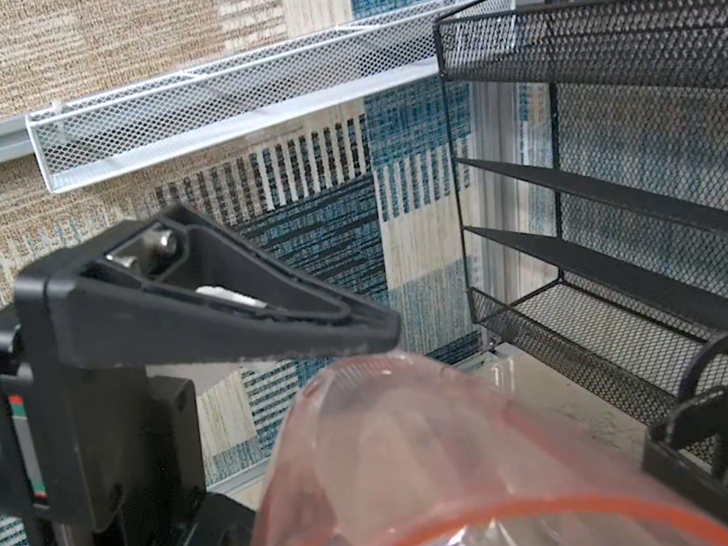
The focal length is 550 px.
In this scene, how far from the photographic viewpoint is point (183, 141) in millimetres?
455

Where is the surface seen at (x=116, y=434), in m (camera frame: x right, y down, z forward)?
(-0.069, 0.042, 0.140)

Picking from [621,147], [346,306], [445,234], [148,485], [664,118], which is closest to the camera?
[346,306]

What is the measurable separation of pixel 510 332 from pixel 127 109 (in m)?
0.440

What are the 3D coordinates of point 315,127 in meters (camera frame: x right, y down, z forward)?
(-0.057, -0.143, 0.598)

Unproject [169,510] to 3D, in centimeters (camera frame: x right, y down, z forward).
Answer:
(-7.0, 8.0, 18.2)

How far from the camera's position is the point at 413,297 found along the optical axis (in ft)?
2.414

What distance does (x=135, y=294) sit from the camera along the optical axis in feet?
0.367

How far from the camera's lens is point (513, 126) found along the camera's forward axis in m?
0.683

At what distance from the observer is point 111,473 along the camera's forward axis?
13.6 centimetres

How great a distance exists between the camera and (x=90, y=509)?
125mm

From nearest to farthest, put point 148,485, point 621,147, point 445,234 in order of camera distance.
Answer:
1. point 148,485
2. point 621,147
3. point 445,234

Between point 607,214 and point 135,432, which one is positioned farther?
point 607,214

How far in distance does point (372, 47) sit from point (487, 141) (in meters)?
0.222

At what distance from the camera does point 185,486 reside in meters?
0.185

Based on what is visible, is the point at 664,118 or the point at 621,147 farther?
the point at 621,147

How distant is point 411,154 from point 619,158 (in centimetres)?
20.2

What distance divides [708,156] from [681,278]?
0.101 m

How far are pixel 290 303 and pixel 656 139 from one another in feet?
1.732

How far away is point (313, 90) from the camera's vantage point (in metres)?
0.515

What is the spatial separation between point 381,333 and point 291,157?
48.6cm

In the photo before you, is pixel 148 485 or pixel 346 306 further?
pixel 148 485

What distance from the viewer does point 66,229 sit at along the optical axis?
0.481 meters
